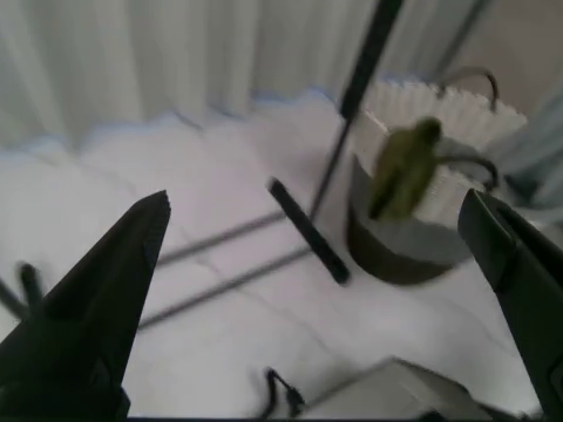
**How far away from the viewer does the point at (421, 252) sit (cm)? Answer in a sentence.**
It's 95 cm away.

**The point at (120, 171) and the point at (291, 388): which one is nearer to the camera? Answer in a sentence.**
The point at (291, 388) sits closer.

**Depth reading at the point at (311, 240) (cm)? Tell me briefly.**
114 cm or so.

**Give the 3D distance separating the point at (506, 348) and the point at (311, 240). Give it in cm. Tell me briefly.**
Roughly 62 cm.

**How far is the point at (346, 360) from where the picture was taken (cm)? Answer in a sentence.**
I'd say 95 cm.

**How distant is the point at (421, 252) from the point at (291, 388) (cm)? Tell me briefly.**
approx 46 cm

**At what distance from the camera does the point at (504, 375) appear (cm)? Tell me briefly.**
About 100 cm.

